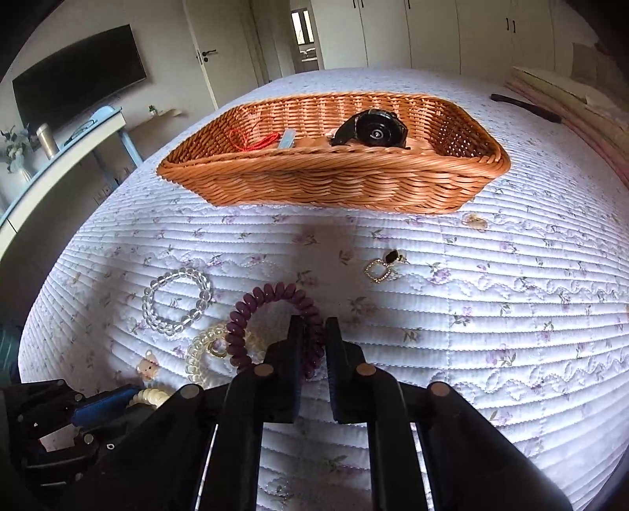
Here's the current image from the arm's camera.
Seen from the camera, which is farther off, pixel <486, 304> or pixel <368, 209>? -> In this photo, of pixel <486, 304> and pixel <368, 209>, the more distant one is pixel <368, 209>.
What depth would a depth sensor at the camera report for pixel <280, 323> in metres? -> Pixel <280, 323> lies at roughly 0.14 m from the camera.
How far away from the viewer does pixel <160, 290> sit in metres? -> In this image, the depth of pixel <160, 290> is roughly 0.17 m.
